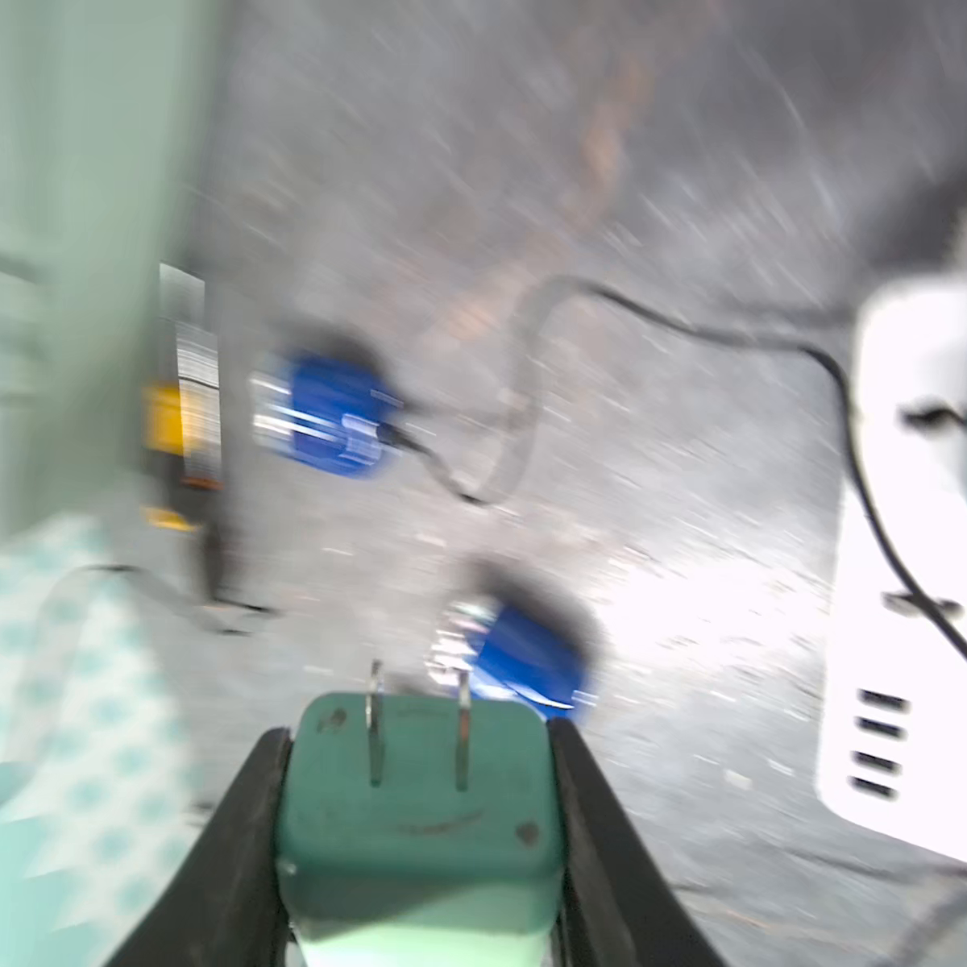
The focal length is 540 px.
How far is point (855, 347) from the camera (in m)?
0.169
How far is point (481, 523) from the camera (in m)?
0.278
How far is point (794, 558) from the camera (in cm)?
19.5
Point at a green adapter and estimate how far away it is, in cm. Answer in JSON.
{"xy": [420, 820], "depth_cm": 7.5}
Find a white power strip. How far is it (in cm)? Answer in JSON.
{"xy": [935, 770], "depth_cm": 18.9}
